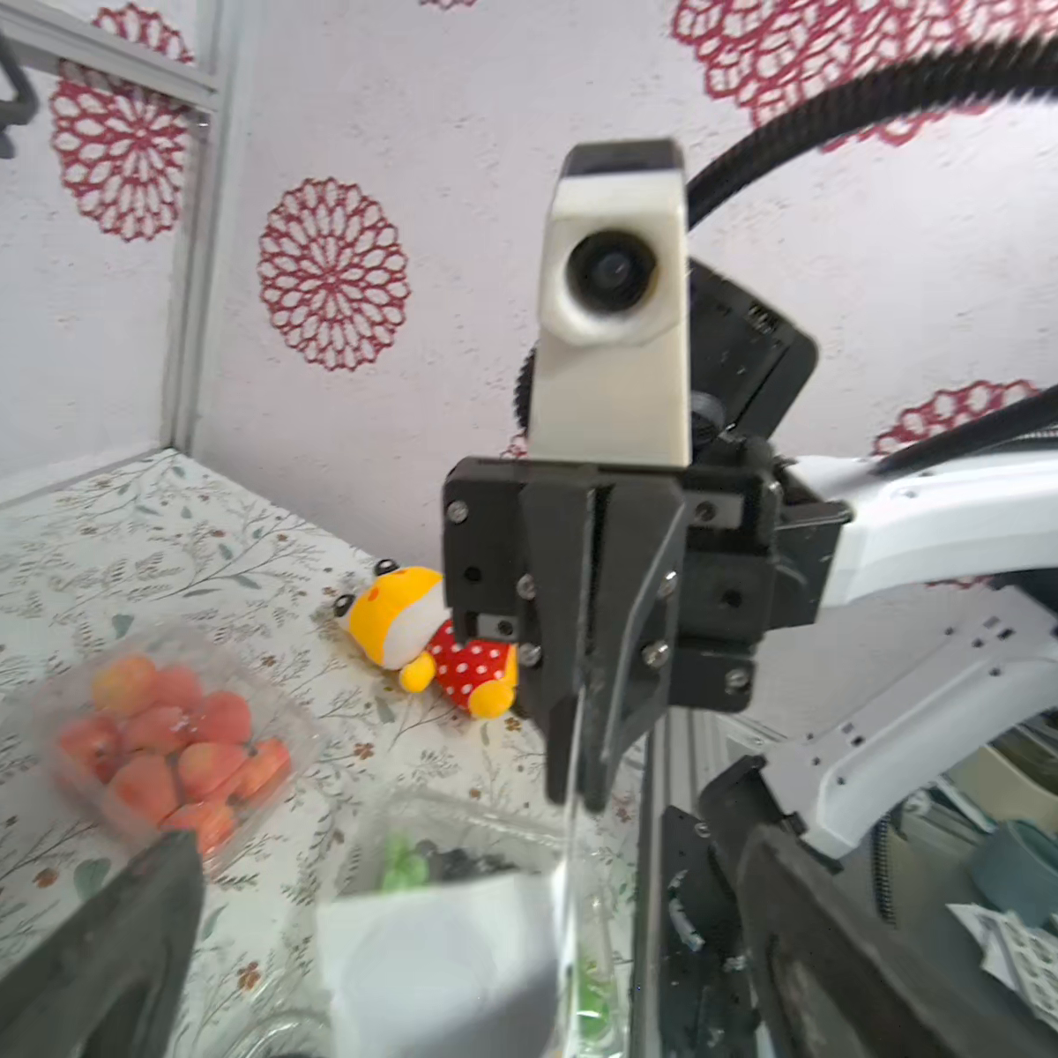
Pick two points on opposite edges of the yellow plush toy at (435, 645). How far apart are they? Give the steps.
Physical size ≈ 17.6 cm
Edges: (371, 584), (505, 713)
Size in pixels = √((505 − 371)² + (713 − 584)²) = 186 px
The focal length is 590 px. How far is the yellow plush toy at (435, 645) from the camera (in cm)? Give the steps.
Depth = focal length × physical size / size in pixels = 590 × 17.6 / 186 = 55.8 cm
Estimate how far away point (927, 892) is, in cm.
59.6
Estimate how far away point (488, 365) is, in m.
0.696
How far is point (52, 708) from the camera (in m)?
0.442
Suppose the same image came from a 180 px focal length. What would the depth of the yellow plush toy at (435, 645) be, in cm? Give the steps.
Depth = focal length × physical size / size in pixels = 180 × 17.6 / 186 = 17.0 cm
